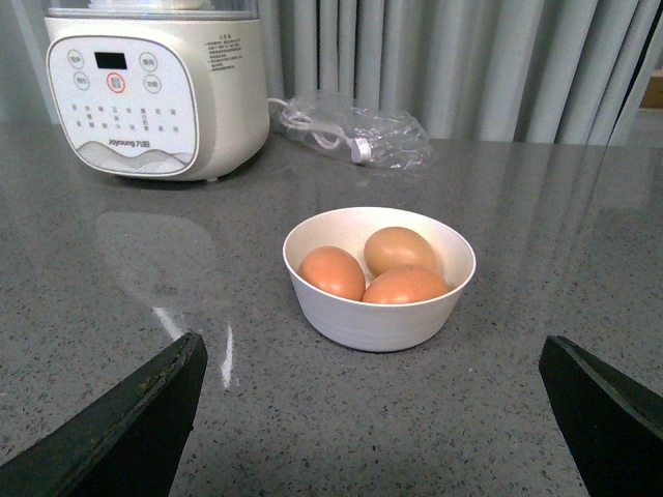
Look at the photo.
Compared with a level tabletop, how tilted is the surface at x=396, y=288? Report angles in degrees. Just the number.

17

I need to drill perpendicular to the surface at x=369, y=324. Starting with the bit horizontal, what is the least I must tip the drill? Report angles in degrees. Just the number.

14

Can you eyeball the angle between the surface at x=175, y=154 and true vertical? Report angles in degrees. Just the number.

1

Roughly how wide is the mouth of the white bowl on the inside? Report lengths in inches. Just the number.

4.4

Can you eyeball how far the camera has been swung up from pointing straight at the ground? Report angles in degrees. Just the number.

60

